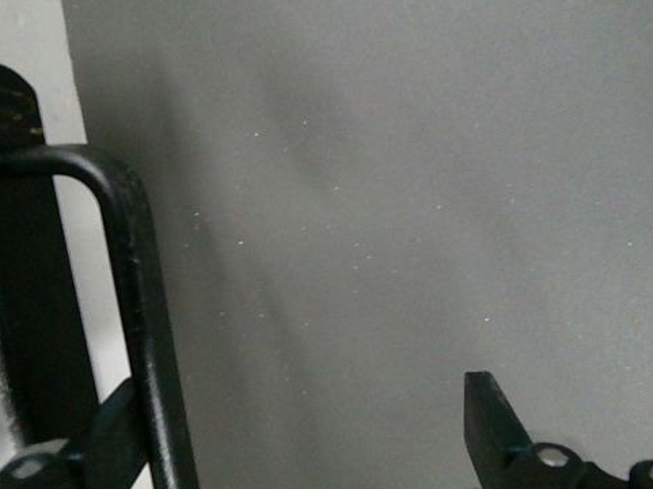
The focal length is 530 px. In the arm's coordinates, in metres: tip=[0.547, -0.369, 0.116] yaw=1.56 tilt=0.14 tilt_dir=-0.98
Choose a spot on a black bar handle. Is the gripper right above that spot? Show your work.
Black bar handle: at (132, 272)
Spot straight below the gripper: (354, 285)
Offset right in the image ≈ -0.038 m
Offset up in the image ≈ 0.054 m
Image right, in the arm's axes = (cos(yaw), sin(yaw)) = (cos(1.56), sin(1.56)) = (0.011, 1.000)
Image up, in the arm's axes = (-sin(yaw), cos(yaw)) = (-1.000, 0.011)
Move = offset right * image right + offset up * image up = -0.038 * (0.011, 1.000) + 0.054 * (-1.000, 0.011) = (-0.054, -0.037) m
New position = tip + move = (0.547, -0.369) + (-0.054, -0.037) = (0.493, -0.406) m
Length of the move = sqrt((-0.054)^2 + (-0.037)^2) = 0.065 m
Lined up (within 0.02 m)? 0.065 >= 0.02, so no
